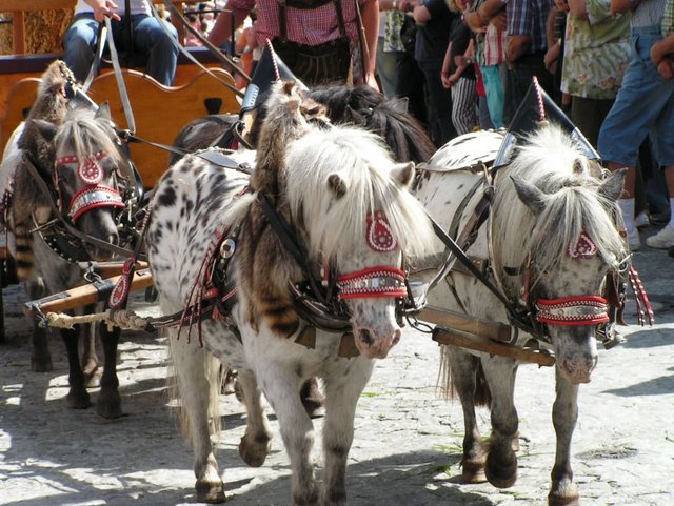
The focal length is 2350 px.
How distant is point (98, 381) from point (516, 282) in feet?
17.6

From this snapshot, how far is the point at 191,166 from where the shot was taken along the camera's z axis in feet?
34.2

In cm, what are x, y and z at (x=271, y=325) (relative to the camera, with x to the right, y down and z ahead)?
(-23, 25, 824)

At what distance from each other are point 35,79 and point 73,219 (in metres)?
2.91

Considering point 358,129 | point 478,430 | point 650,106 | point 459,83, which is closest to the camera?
point 358,129

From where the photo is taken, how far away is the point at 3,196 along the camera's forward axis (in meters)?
14.0

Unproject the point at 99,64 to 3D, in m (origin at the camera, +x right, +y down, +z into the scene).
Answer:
(-1.49, -1.18, 14.74)

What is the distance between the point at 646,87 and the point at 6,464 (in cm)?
658

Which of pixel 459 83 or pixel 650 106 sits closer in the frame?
pixel 650 106

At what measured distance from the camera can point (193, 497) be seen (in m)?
10.2

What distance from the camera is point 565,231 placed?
8.45 meters

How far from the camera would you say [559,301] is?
850 cm

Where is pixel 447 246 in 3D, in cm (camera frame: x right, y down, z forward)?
(45, -3, 959)

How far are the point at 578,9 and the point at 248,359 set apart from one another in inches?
336

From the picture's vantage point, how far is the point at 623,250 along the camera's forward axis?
28.4 ft

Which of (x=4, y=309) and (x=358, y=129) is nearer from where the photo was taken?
(x=358, y=129)

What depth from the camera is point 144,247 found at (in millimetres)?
11359

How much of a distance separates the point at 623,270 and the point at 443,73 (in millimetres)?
12185

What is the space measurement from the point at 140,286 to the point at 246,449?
5.75 feet

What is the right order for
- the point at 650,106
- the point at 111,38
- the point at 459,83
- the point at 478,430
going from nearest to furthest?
1. the point at 478,430
2. the point at 111,38
3. the point at 650,106
4. the point at 459,83

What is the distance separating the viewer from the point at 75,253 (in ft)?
42.0

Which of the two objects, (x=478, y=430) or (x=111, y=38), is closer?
(x=478, y=430)

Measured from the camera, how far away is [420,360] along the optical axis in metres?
14.1
